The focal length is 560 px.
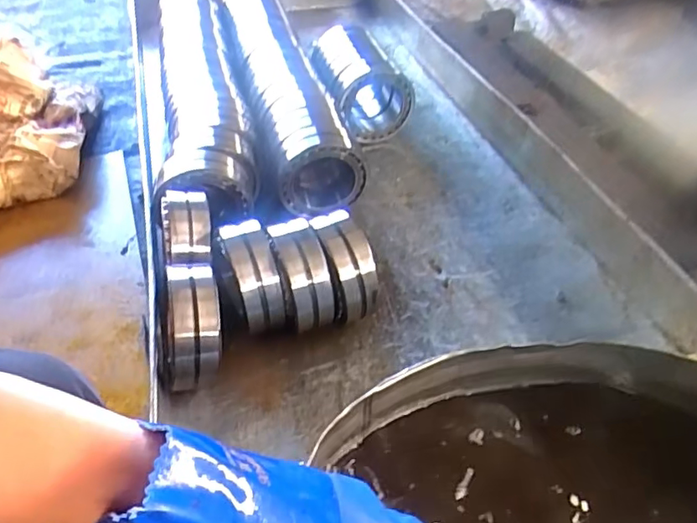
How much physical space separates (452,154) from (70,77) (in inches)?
46.67

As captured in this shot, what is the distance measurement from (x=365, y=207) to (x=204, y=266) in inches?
14.93

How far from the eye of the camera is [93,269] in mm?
1092

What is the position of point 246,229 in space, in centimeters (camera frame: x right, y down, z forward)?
(-14.3, -4.5, 78.1)

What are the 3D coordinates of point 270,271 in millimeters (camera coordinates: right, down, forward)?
(-110, 15, 778)

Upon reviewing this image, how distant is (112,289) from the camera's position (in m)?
1.05

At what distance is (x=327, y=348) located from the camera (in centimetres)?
82.3

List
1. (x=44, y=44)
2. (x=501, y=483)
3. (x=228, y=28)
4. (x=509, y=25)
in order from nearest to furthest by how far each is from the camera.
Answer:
(x=501, y=483), (x=228, y=28), (x=509, y=25), (x=44, y=44)

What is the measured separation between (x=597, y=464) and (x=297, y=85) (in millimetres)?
821

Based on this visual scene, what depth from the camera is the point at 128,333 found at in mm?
960

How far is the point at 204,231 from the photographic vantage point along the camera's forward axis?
79.9cm

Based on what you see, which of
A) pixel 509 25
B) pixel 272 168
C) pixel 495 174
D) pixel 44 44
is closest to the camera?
pixel 272 168

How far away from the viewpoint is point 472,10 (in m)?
1.86

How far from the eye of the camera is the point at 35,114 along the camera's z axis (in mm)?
1362

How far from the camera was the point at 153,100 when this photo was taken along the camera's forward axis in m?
1.42

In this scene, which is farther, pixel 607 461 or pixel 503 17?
pixel 503 17

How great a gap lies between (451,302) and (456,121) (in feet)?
1.71

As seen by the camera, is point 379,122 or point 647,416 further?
point 379,122

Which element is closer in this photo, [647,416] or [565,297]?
[647,416]

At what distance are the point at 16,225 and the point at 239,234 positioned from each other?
2.186 feet

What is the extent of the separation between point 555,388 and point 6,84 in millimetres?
1356

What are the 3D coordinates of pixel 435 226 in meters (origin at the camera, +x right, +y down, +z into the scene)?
(0.152, -0.061, 1.003)

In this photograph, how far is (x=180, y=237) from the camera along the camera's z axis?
2.645 feet
